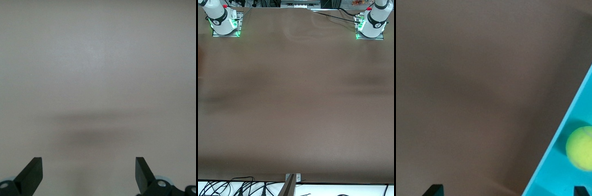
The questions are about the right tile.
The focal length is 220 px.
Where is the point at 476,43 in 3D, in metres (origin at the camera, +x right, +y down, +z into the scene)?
(-0.027, -0.088, 0.375)

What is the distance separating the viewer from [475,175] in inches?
16.60

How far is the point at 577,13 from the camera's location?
1.019ft

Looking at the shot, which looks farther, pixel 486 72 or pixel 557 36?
pixel 486 72

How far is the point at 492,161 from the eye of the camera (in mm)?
403

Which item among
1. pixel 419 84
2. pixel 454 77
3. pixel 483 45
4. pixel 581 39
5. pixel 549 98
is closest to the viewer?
pixel 581 39

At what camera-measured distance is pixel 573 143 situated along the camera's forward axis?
12.54 inches

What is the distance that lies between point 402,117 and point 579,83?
339mm

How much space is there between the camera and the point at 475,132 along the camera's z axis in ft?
1.328

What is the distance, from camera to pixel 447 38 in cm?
39.1

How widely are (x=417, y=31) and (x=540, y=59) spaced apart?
0.723 ft

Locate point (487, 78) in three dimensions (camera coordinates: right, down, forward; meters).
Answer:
(-0.010, -0.033, 0.378)

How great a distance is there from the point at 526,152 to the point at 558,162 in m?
0.056

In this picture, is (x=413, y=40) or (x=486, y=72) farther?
(x=413, y=40)

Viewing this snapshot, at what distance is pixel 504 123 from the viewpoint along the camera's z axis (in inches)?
15.02

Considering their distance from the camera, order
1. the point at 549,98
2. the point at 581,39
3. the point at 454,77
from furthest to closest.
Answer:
1. the point at 454,77
2. the point at 549,98
3. the point at 581,39

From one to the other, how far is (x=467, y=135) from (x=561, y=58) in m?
0.214

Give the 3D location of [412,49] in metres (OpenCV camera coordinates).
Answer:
(-0.141, -0.086, 0.420)

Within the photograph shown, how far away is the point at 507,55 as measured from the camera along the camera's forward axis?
0.358 meters

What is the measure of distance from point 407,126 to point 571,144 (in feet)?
1.034

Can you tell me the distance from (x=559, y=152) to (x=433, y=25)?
11.92 inches

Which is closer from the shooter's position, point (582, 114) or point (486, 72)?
point (582, 114)

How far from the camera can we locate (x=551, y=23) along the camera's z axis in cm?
32.6
